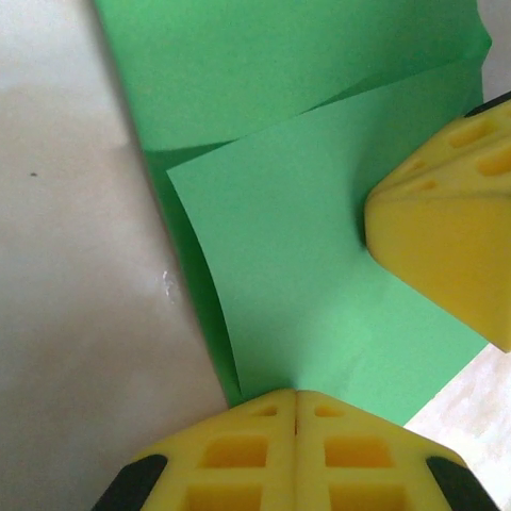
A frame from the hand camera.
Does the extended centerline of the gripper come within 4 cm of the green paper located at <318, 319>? Yes
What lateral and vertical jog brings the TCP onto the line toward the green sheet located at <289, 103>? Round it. 0 cm to the left, 6 cm up
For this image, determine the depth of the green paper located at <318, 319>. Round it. 9 cm
